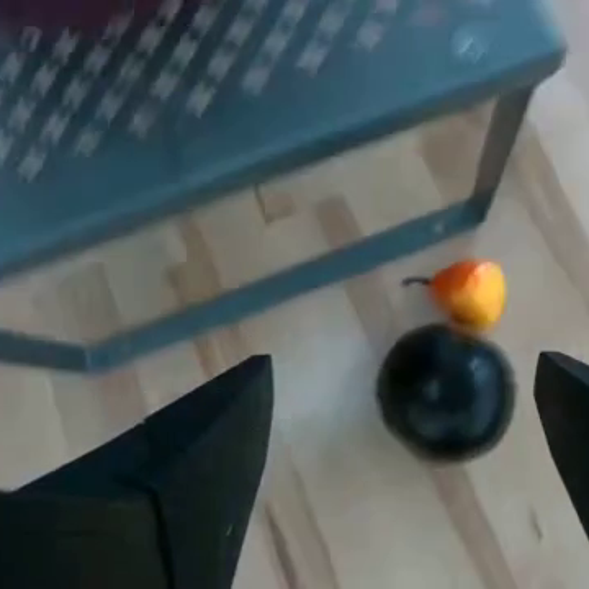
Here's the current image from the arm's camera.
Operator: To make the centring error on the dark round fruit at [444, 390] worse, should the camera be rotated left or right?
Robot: left
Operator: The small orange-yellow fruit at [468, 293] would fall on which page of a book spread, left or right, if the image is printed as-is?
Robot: right
